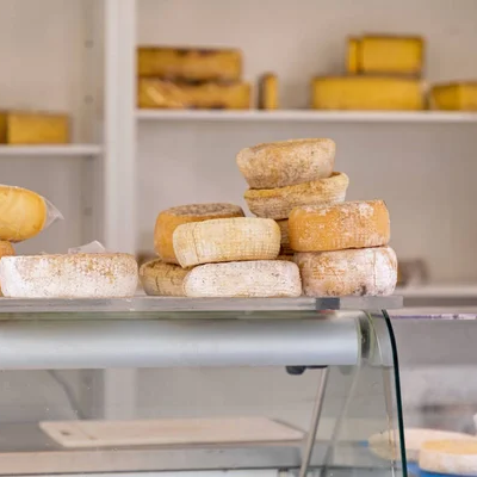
Question: Along whichever side is longest, how long is the yellow cheese block on shelf at pixel <366, 93>?
Answer: 0.27 metres

Question: How far away from the viewer does the yellow cheese block on shelf at pixel <366, 93> sit?
Answer: 3.80 metres

Question: Distance, the white cheese block at pixel <69, 276> to the yellow cheese block on shelf at pixel <366, 93>?
Answer: 2.11 metres

